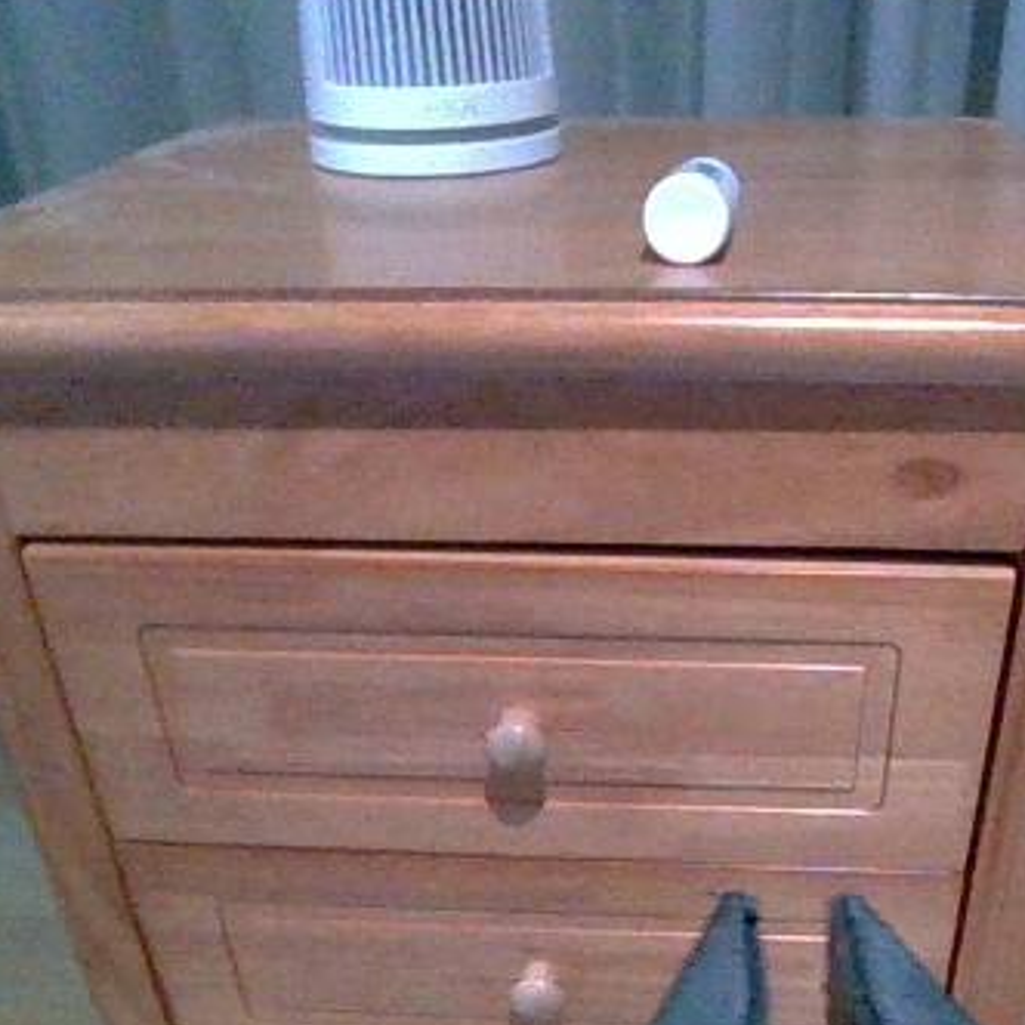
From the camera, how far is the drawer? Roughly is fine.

48 cm.

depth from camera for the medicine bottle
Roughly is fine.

41 cm.

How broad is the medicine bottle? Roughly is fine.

3 cm.

